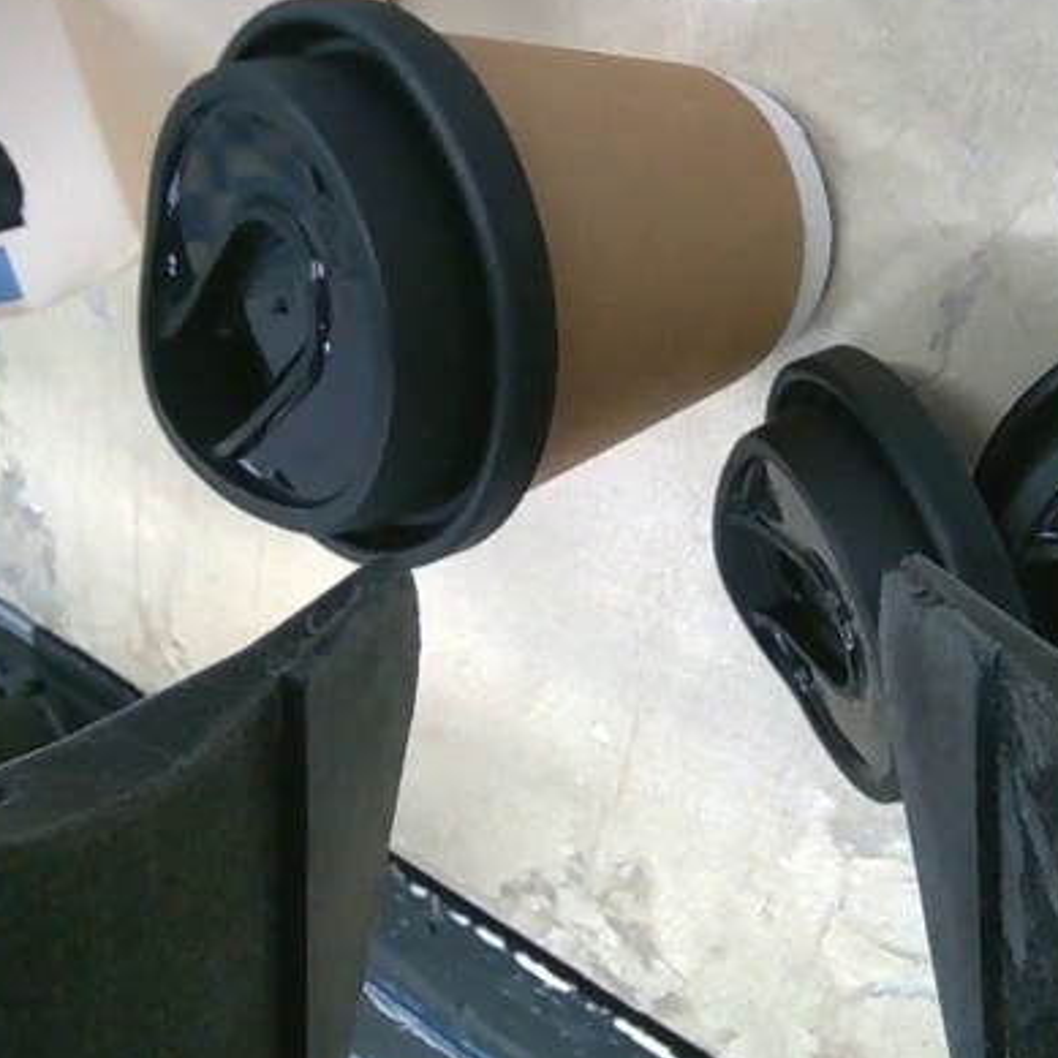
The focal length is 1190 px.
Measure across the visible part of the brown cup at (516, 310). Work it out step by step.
Real size ≈ 10.8 cm
Opposite edges: (151, 234), (758, 361)
Size in pixels = √((758 - 151)² + (361 - 234)²) = 620 px
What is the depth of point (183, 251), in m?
0.188
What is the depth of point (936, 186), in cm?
21.9
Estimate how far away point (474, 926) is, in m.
0.403
